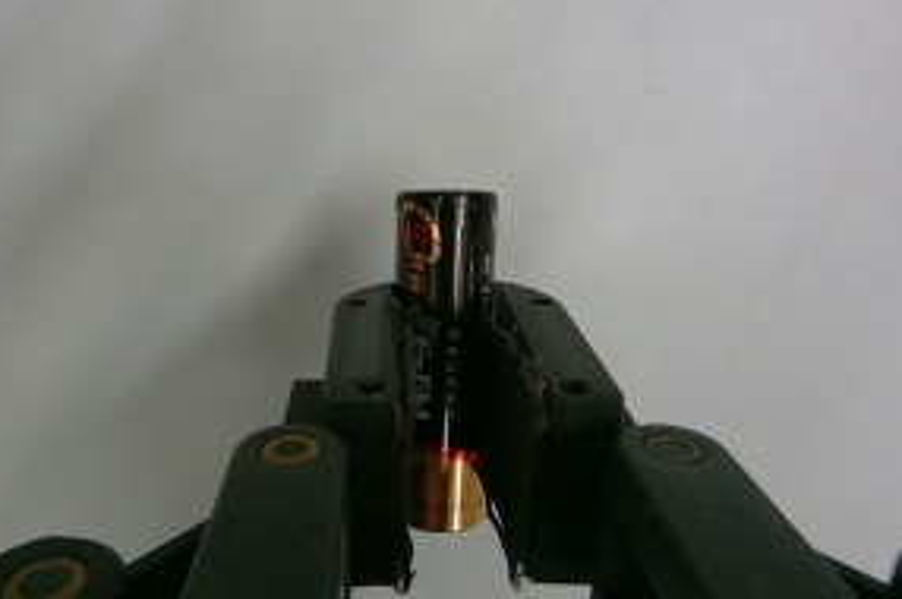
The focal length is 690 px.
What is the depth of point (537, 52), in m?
0.131
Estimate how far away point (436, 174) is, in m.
0.134
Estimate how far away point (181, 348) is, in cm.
13.7
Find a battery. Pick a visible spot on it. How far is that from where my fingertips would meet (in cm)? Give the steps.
Where the fingertips would meet: pixel (436, 367), depth ≈ 11.4 cm
Battery: pixel (446, 219), depth ≈ 8.8 cm
Ahead = object depth - fingertip depth = 8.8 - 11.4 = -2.6 cm
Right of the fingertips ≈ -0.1 cm
Down from the fingertips ≈ -2.1 cm
Distance = √(ahead² + right² + down²) = √((-2.6)² + (-0.1)² + (-2.1)²) = 3.3 cm
